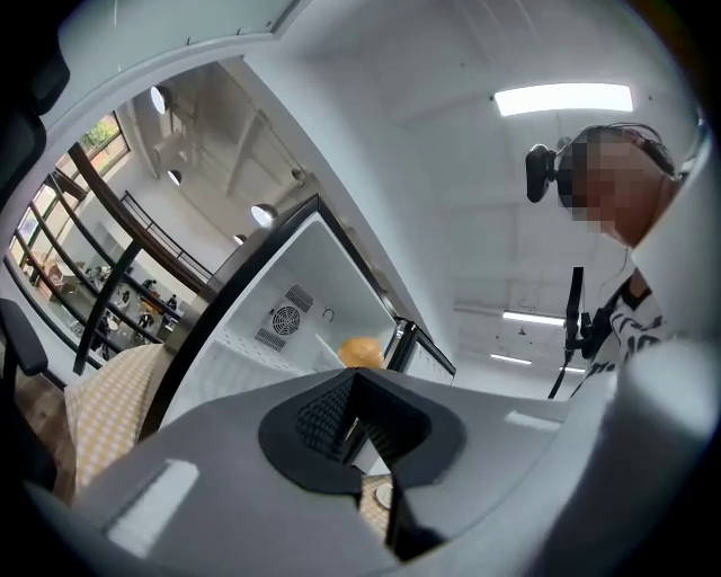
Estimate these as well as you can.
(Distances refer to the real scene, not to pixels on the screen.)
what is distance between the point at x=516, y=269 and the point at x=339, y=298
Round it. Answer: ~3.79m
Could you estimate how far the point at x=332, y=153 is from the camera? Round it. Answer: ~1.15m
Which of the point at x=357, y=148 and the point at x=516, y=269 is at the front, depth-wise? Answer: The point at x=357, y=148
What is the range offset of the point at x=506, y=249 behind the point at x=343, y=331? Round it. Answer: ~1.89m
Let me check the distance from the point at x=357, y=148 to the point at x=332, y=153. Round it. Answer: ~0.39m
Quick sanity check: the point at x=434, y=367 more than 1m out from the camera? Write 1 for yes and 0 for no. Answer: 0
